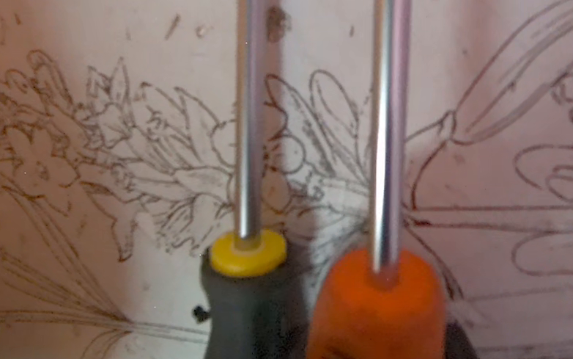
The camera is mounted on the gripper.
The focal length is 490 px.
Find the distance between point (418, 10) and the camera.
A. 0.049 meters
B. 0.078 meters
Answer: B.
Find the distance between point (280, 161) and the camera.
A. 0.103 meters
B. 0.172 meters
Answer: A.
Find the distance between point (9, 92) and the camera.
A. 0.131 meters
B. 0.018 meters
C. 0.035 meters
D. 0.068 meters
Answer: A.
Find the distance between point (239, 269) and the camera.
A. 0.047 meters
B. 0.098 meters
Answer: B.
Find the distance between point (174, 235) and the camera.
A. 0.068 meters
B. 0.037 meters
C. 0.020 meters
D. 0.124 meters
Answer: D.
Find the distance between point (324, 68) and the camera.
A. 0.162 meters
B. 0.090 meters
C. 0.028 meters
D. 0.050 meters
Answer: B.
